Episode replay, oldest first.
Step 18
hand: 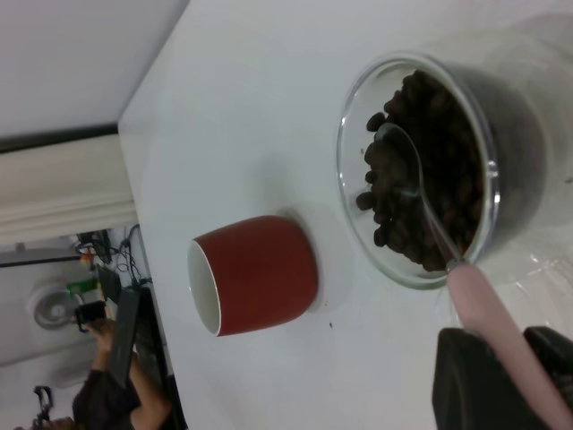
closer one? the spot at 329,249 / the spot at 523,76 spot at 523,76
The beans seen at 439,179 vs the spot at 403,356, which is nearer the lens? beans seen at 439,179
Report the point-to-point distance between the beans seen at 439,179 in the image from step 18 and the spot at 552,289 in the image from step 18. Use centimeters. 9
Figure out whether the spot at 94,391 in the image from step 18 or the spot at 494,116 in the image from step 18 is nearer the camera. spot at 494,116 in the image from step 18
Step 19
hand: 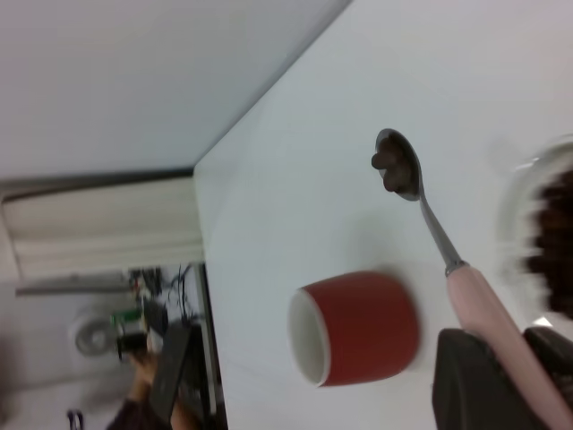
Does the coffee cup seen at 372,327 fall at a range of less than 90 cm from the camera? yes
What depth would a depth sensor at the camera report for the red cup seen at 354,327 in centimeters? 41
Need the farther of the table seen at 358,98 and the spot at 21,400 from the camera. spot at 21,400
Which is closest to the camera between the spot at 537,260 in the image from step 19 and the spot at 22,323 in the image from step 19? spot at 537,260 in the image from step 19
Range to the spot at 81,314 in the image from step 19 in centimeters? 304
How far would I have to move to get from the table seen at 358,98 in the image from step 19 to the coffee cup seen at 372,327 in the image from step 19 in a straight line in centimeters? 20
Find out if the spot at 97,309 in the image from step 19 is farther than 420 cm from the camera no
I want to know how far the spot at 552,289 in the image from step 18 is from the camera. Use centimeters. 25
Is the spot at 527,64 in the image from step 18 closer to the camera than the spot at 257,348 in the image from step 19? yes
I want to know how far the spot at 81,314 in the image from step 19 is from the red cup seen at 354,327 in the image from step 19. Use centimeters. 291
